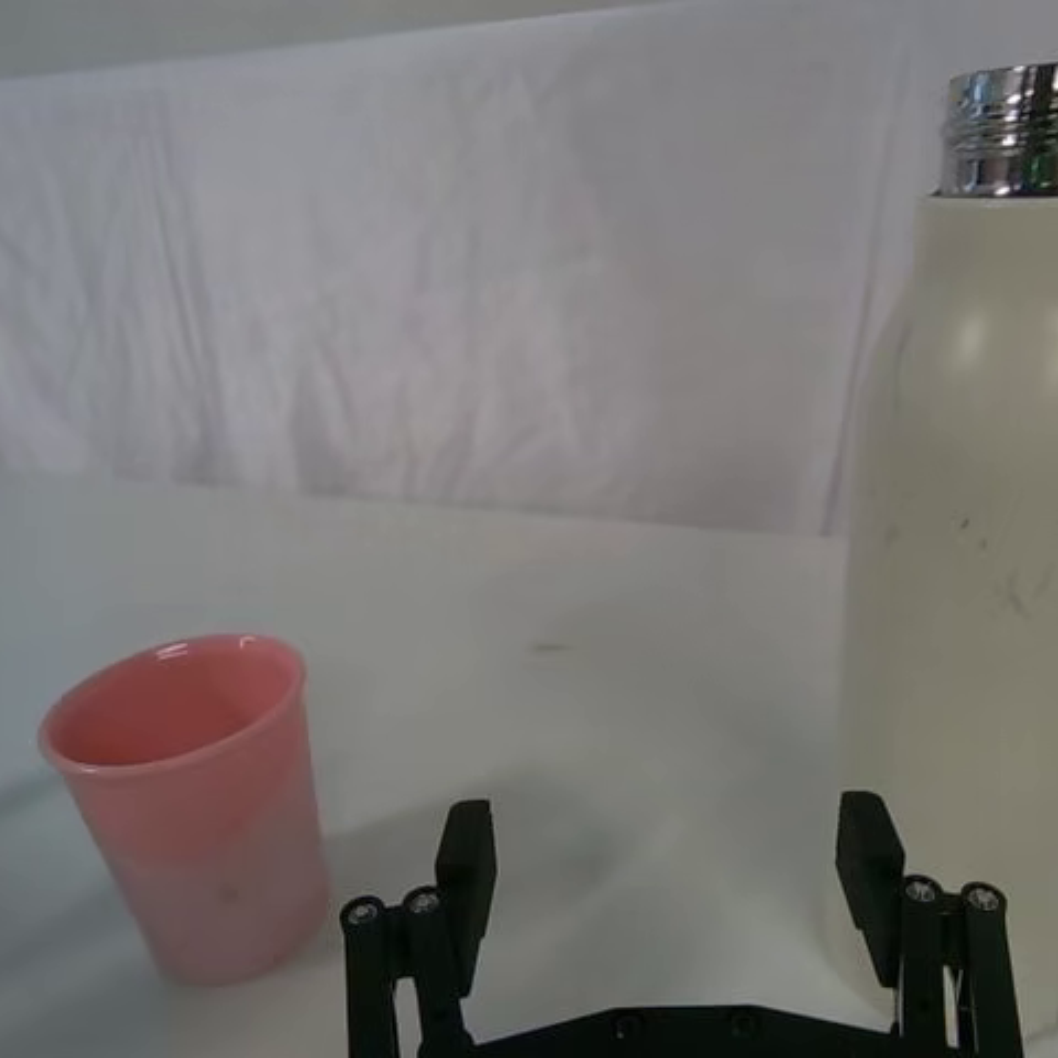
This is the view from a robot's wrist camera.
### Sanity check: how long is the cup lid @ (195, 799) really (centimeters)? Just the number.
10.1

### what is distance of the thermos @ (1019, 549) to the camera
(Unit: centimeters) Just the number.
16.8

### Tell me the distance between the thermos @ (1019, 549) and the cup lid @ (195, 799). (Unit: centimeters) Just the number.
20.4

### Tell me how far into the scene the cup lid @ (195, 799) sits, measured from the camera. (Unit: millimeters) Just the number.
220

